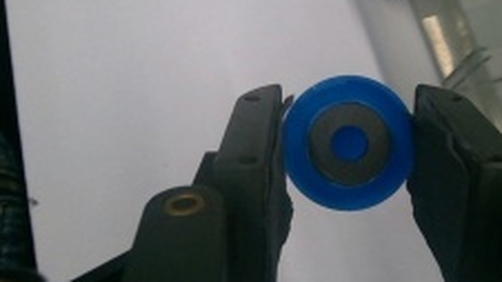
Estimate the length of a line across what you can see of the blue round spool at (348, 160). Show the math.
Physical span ≈ 2.4 cm
Endpoints: (348, 76), (348, 209)
Apparent span = 209 − 76 = 133 px
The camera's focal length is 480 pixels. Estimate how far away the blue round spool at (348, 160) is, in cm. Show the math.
Depth = focal length × physical span / apparent span = 480 × 2.4 / 133 = 8.7 cm
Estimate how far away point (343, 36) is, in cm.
19.8
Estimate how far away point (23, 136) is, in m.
0.18
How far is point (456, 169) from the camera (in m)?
0.07
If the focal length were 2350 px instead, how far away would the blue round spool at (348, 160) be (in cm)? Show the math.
Depth = focal length × physical span / apparent span = 2350 × 2.4 / 133 = 42.4 cm
